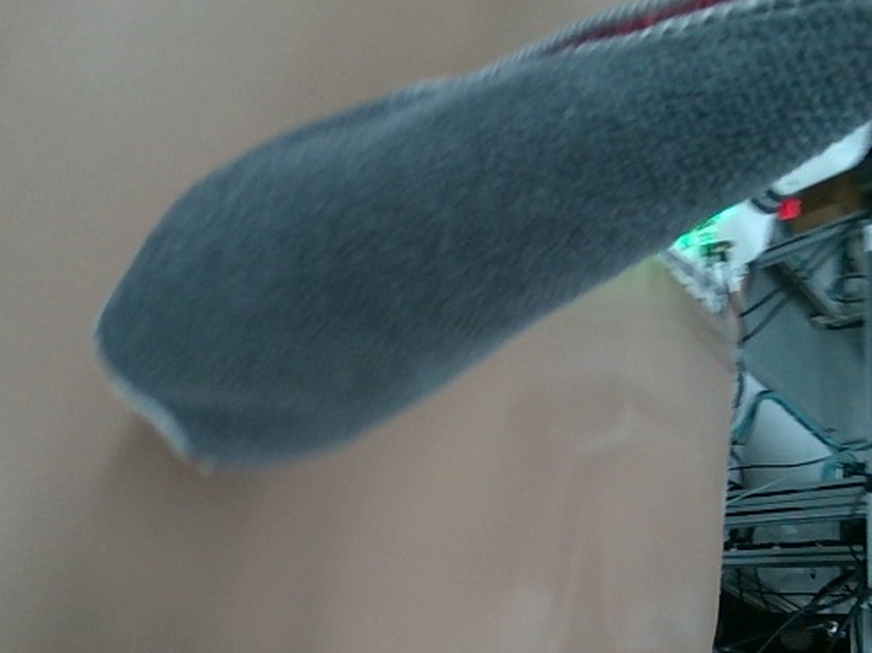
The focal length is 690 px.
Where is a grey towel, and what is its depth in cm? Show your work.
Position in the image: (533, 245)
Endpoints: (487, 68), (610, 276)
Size in the image = √((610 − 487)² + (276 − 68)²) = 242 px
Real size ≈ 7.4 cm
Distance = focal length × real size ÷ size in the image = 690 × 7.4 ÷ 242 = 21.1 cm
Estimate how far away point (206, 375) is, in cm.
29.1
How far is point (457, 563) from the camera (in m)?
0.630
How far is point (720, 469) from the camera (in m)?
0.940
